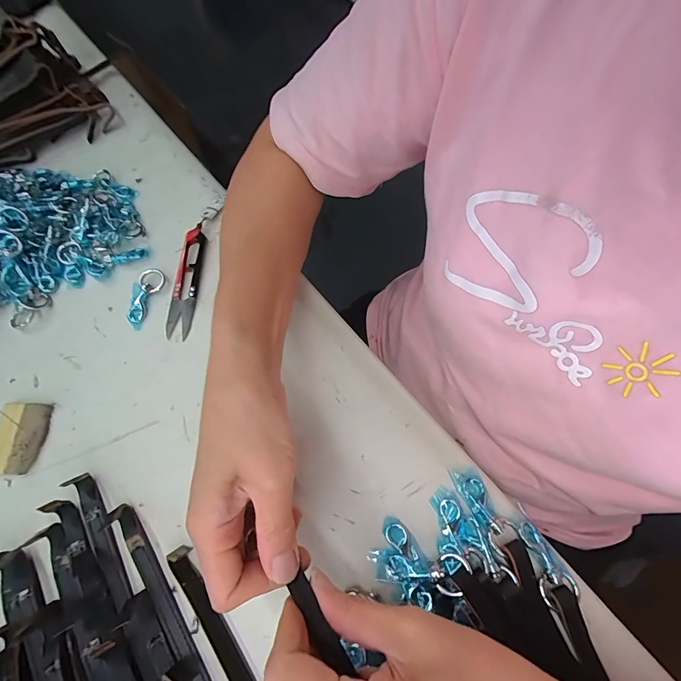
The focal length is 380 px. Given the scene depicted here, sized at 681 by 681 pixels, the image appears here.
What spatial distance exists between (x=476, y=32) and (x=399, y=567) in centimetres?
29.9

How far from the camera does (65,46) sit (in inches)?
17.91

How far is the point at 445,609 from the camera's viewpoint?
224 millimetres

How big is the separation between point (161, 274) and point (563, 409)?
33.8 centimetres

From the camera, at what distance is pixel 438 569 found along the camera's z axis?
0.226 metres

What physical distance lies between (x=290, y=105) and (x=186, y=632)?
1.222 ft

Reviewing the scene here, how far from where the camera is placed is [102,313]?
335mm

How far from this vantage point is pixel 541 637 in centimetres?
22.4

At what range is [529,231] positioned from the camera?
20.6 cm

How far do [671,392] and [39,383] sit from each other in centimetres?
43.6

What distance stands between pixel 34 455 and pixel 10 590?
88mm

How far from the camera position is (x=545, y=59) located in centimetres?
17.3

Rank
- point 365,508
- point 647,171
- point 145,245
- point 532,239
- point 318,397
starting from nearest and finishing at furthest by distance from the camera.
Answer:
1. point 647,171
2. point 532,239
3. point 365,508
4. point 318,397
5. point 145,245

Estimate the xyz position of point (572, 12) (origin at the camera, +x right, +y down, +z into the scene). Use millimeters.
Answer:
(101, -143, 163)

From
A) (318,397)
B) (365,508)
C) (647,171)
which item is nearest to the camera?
(647,171)

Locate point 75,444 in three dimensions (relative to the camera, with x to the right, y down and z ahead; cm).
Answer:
(-20.5, 8.0, 29.1)

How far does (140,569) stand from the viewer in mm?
248

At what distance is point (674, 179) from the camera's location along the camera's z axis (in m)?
0.158

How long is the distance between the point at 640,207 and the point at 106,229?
1.351 feet

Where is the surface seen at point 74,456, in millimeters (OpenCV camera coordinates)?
(-204, 89, 288)

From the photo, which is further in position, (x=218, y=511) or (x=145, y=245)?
(x=145, y=245)

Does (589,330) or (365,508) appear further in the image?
(365,508)

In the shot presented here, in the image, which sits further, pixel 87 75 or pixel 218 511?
pixel 87 75
